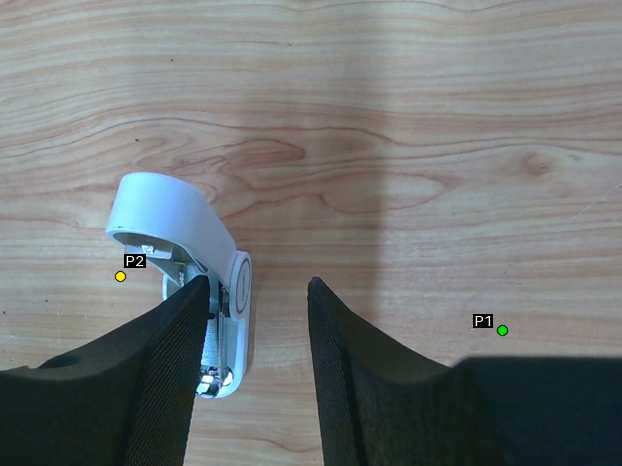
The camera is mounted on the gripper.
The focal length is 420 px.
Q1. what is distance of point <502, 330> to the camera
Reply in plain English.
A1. Close to 16.4 cm.

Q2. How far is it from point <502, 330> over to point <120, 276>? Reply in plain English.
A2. 15.5 cm

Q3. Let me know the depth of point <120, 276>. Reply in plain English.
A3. Roughly 17.4 cm.

